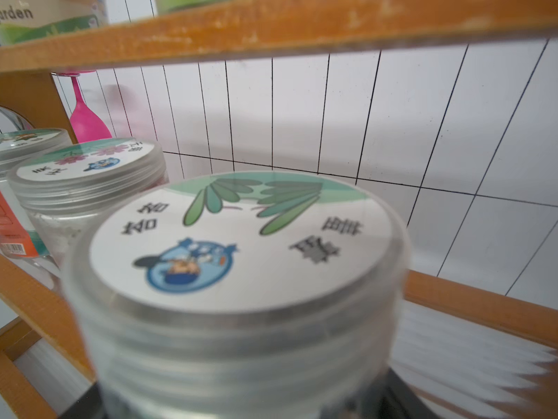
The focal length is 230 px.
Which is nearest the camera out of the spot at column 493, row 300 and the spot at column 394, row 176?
spot at column 493, row 300

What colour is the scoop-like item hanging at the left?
pink

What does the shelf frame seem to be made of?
wood

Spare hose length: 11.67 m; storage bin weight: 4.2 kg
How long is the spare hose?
11.67 m

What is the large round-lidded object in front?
a plastic jar

